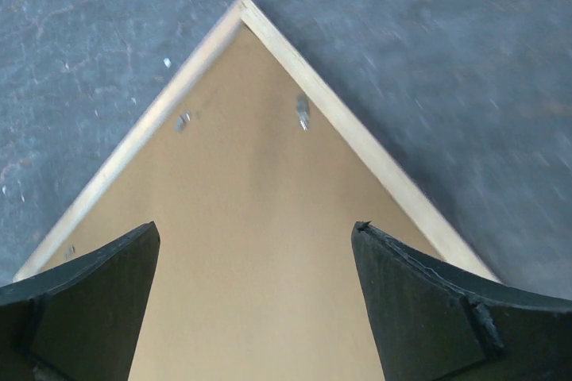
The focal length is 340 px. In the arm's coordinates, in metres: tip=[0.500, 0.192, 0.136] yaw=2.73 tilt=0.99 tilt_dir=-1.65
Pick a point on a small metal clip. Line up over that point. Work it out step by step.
Small metal clip: at (303, 102)
Where the gripper would land: (329, 217)
Error right in the picture ≈ -0.019 m
Error up in the picture ≈ 0.088 m
Picture right, in the arm's axes = (cos(yaw), sin(yaw)) = (cos(2.73), sin(2.73)) = (-0.916, 0.400)
Picture up, in the arm's axes = (-sin(yaw), cos(yaw)) = (-0.400, -0.916)
Move = error right × picture right + error up × picture up = -0.019 × (-0.916, 0.400) + 0.088 × (-0.400, -0.916) = (-0.018, -0.088) m
Target = tip + move = (0.500, 0.192) + (-0.018, -0.088) = (0.482, 0.104) m
Length of the move = √((-0.018)² + (-0.088)²) = 0.090 m
Lined up before moving (within 0.02 m)? 0.090 ≥ 0.02, so no
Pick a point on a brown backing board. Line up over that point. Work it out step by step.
Brown backing board: at (253, 188)
Where the gripper would land: (329, 217)
Error right in the picture ≈ -0.065 m
Error up in the picture ≈ 0.023 m
Picture right, in the arm's axes = (cos(yaw), sin(yaw)) = (cos(2.73), sin(2.73)) = (-0.916, 0.400)
Picture up, in the arm's axes = (-sin(yaw), cos(yaw)) = (-0.400, -0.916)
Move = error right × picture right + error up × picture up = -0.065 × (-0.916, 0.400) + 0.023 × (-0.400, -0.916) = (0.050, -0.047) m
Target = tip + move = (0.500, 0.192) + (0.050, -0.047) = (0.550, 0.145) m
Length of the move = √(0.050² + (-0.047)²) = 0.069 m
Lined up before moving (within 0.02 m)? 0.069 ≥ 0.02, so no
